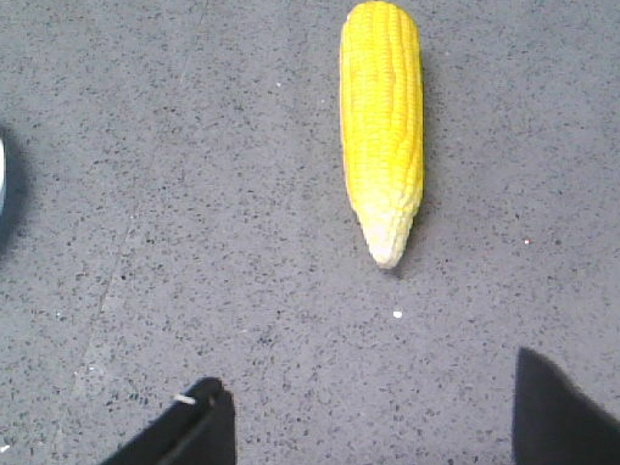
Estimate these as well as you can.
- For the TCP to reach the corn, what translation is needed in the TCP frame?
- 0.004 m right, 0.024 m up, 0.230 m forward
